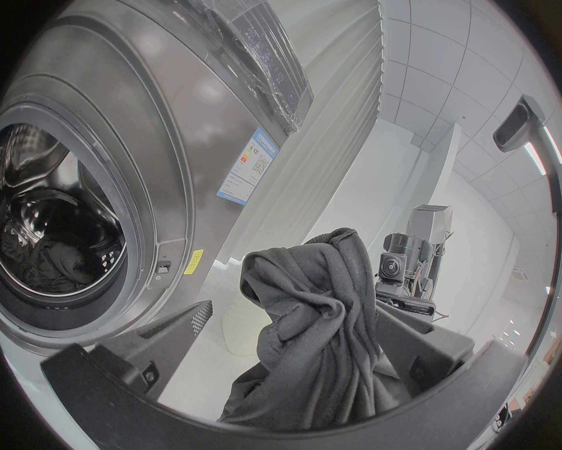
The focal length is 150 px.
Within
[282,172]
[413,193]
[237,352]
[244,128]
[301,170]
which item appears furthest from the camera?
[413,193]

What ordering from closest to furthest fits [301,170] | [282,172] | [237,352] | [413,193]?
[237,352], [282,172], [301,170], [413,193]

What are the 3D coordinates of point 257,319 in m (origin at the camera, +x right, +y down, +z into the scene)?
(-0.077, 0.323, 0.466)

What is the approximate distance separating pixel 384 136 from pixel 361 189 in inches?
40.13

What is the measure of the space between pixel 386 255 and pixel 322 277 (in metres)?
0.103

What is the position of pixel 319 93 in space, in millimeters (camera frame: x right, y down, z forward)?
(250, -830, 758)

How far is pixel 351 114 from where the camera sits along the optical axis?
47.82 inches

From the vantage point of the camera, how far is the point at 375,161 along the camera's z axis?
6.646ft

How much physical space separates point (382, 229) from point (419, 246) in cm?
228.4

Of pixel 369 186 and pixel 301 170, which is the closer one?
pixel 301 170

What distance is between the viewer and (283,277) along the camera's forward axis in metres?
0.104

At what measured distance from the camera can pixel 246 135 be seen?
0.175 metres

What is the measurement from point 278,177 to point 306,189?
52.0 cm

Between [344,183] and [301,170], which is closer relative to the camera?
[301,170]

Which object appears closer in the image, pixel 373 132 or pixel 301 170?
pixel 301 170

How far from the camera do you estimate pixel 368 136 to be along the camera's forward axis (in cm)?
204.3

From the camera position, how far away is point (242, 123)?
0.522 feet

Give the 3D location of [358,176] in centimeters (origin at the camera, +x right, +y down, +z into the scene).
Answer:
(123.7, -76.0, 216.9)

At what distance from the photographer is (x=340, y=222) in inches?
89.03

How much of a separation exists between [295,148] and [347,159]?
1311 millimetres

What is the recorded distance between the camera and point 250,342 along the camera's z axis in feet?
1.625

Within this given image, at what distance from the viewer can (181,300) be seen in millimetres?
253

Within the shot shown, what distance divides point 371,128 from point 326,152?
1.562 metres
